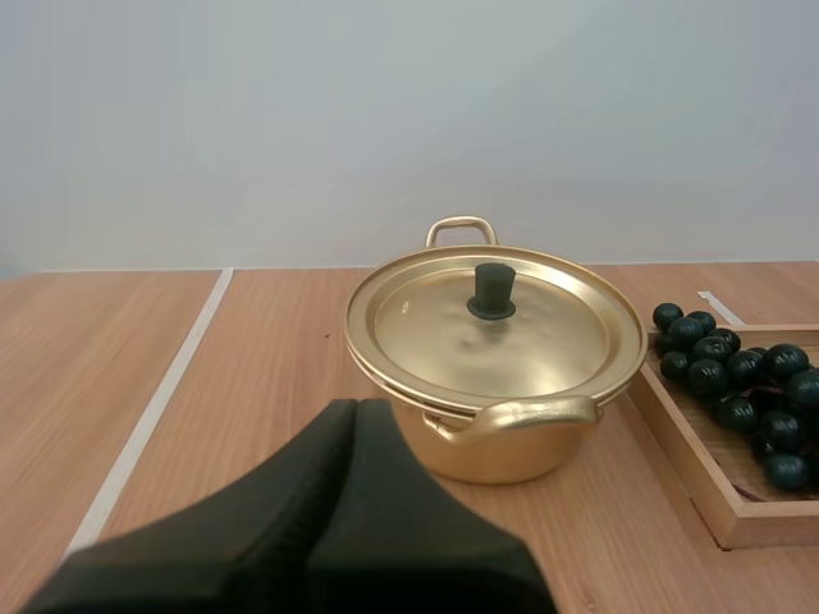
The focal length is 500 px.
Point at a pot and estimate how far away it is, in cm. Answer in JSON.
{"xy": [499, 348], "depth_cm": 26.1}
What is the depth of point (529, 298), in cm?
30.3
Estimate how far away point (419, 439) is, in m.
0.260
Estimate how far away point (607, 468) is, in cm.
28.8
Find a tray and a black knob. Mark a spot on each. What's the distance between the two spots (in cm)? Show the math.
Tray: pixel (709, 457), depth ≈ 26.4 cm
Black knob: pixel (490, 303), depth ≈ 28.0 cm
Gap in the image plane ≈ 14.2 cm
Depth gap = 28.0 - 26.4 = 1.6 cm
Distance = √(gap in the image plane² + depth gap²) = √(14.2² + 1.6²) = 14.3 cm
